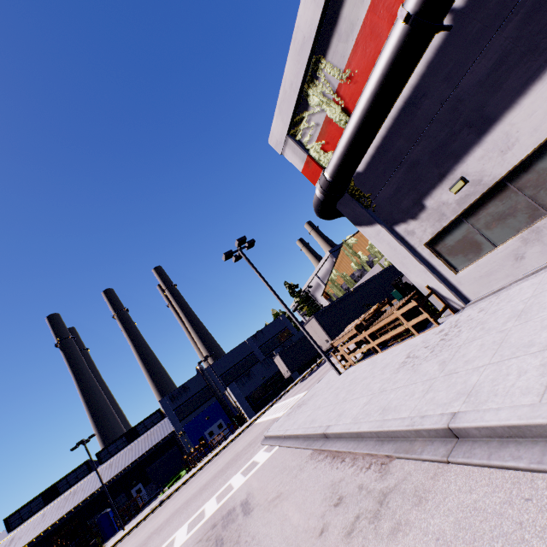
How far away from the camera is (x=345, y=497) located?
508 centimetres

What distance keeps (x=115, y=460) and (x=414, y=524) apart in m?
51.4

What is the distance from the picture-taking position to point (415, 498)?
12.5 ft

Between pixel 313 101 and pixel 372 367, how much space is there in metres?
11.0

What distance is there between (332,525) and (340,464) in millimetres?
1856

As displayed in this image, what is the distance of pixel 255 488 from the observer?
943 centimetres

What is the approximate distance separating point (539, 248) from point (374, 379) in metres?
6.08

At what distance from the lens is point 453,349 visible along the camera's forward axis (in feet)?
21.9

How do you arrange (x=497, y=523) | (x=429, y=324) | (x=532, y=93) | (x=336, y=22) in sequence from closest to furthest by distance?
(x=497, y=523) → (x=532, y=93) → (x=336, y=22) → (x=429, y=324)

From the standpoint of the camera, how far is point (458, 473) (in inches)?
144

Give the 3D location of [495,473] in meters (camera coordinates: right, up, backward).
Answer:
(2.65, -2.38, -3.26)

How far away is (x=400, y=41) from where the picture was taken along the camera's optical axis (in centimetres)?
671

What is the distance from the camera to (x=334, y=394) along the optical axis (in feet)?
39.3

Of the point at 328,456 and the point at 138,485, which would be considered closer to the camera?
the point at 328,456

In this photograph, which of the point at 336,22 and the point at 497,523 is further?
the point at 336,22

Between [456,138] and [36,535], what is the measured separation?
177ft

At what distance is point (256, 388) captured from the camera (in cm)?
3706

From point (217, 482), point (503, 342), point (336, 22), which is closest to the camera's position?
point (503, 342)

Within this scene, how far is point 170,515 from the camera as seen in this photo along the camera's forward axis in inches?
675

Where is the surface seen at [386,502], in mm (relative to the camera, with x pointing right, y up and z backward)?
(1726, -3484, -4168)

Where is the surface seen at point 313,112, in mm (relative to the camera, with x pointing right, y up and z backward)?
(1594, 6461, -10969)

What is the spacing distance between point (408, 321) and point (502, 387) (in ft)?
21.9

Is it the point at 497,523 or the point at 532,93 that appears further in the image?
the point at 532,93
